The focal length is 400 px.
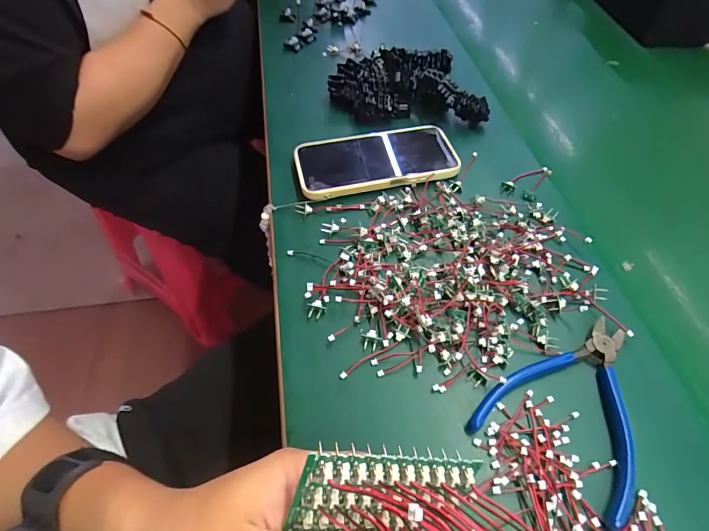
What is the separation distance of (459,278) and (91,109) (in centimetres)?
53.3

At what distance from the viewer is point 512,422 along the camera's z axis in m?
0.277

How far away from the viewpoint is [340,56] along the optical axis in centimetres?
57.5

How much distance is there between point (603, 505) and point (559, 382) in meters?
0.081

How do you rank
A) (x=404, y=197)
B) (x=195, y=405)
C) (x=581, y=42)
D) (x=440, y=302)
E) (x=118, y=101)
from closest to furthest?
(x=440, y=302), (x=404, y=197), (x=195, y=405), (x=118, y=101), (x=581, y=42)

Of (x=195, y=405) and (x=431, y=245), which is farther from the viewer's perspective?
(x=195, y=405)

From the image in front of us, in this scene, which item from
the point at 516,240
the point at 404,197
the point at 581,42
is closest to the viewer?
the point at 516,240

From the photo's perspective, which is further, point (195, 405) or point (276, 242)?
point (195, 405)

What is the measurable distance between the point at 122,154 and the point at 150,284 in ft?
1.521

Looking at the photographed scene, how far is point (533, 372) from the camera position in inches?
11.56

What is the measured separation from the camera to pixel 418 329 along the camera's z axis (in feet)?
1.016

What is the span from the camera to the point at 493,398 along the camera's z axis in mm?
281

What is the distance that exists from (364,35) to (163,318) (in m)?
0.915

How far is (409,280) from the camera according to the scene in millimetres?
333

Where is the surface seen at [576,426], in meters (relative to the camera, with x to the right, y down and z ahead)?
(0.157, 0.114, 0.277)

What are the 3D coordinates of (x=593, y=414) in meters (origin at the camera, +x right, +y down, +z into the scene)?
(0.172, 0.107, 0.282)

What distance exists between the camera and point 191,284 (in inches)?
38.14

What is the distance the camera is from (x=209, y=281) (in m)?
0.998

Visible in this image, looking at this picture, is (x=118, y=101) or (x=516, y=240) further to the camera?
(x=118, y=101)

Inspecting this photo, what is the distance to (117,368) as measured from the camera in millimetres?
1127

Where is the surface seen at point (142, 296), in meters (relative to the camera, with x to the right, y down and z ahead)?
(-0.617, 0.090, 1.164)

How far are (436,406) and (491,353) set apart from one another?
0.059 meters

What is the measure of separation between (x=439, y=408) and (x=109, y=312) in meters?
1.158
